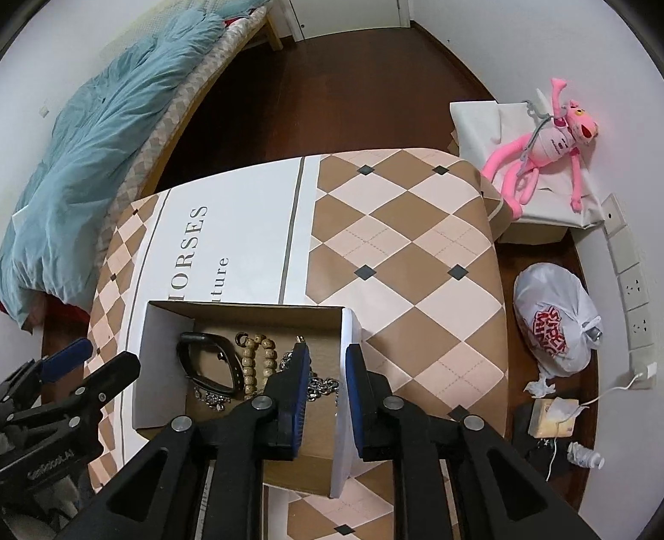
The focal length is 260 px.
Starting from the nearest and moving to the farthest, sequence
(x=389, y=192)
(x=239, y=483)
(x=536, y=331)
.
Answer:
(x=239, y=483) < (x=389, y=192) < (x=536, y=331)

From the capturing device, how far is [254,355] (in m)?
0.224

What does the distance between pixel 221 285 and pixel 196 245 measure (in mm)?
72

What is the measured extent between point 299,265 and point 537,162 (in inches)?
26.20

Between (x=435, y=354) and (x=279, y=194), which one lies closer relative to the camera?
(x=435, y=354)

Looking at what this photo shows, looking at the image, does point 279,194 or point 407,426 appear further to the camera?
point 279,194

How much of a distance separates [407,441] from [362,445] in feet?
0.044

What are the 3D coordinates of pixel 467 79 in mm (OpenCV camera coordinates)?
(693, -981, 957)

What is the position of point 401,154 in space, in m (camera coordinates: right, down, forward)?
(0.080, -0.134, 0.278)

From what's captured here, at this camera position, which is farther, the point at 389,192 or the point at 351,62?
the point at 351,62

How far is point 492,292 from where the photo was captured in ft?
0.664

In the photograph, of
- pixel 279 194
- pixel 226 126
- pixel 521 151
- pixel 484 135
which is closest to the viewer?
pixel 279 194

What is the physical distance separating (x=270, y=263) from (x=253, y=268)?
0.019 metres

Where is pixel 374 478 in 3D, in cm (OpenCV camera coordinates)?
(3.6, 17.0, 16.5)

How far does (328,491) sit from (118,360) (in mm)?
149

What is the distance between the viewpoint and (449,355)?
19.3 cm

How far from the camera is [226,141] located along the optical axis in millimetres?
1105

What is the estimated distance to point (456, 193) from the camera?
9.66 inches

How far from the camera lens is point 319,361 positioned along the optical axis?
8.32 inches

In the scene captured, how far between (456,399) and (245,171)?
34.8cm

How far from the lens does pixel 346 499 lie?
0.528 feet

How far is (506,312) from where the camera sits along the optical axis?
580 mm

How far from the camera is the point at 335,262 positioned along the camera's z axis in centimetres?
24.5
